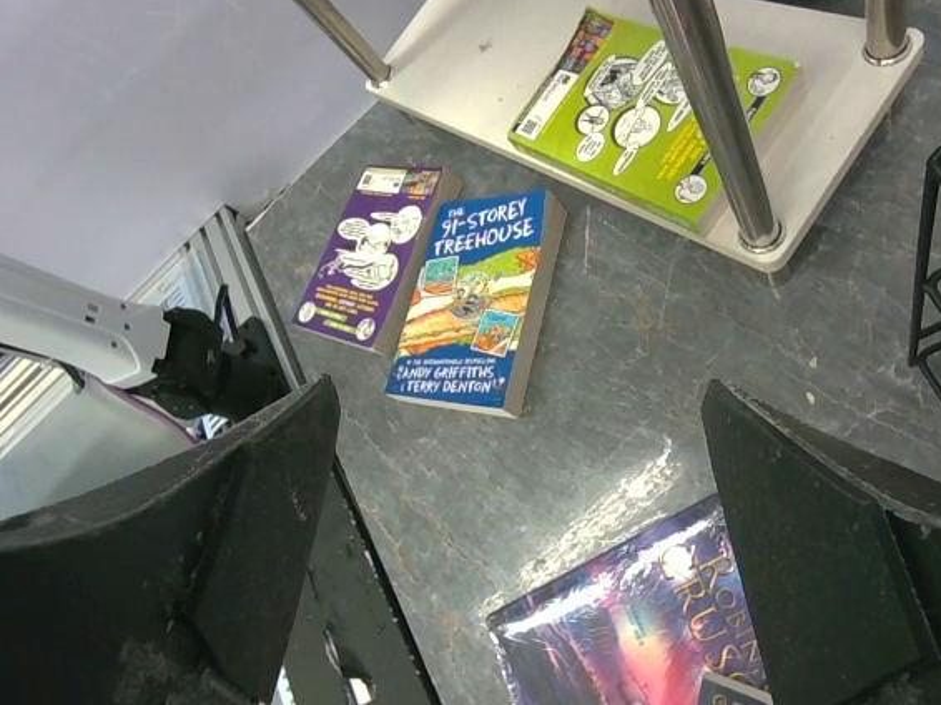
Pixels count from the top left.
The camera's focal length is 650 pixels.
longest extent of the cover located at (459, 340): 195 mm
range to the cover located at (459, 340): 570 mm
